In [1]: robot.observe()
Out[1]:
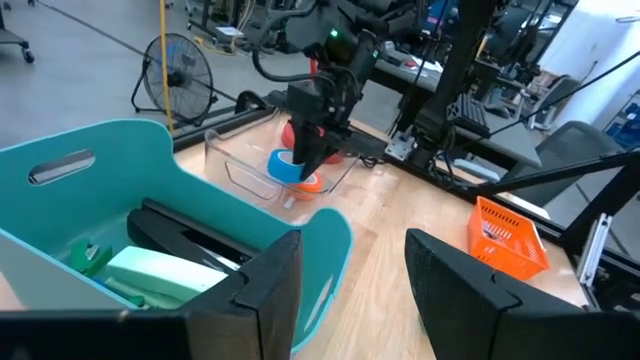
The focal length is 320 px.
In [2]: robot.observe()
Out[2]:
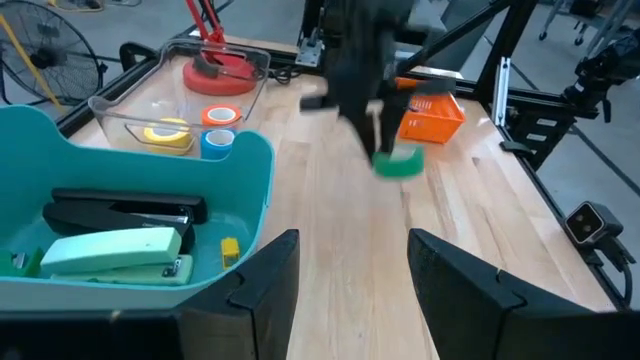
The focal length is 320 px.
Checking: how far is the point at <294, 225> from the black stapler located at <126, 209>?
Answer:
0.184 metres
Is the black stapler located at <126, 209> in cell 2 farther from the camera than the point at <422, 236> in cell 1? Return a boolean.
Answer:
true
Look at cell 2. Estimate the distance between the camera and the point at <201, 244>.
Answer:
0.352 metres
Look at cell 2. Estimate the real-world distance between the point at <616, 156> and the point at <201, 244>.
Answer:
3.146 metres
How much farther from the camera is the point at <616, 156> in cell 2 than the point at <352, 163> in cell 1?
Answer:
1.726 metres
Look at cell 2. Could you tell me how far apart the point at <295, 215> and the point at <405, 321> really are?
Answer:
0.176 metres
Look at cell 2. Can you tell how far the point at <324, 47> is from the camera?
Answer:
0.762 metres
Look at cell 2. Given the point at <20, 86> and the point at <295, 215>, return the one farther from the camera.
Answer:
the point at <20, 86>
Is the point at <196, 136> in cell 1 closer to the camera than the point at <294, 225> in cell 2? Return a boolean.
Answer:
false
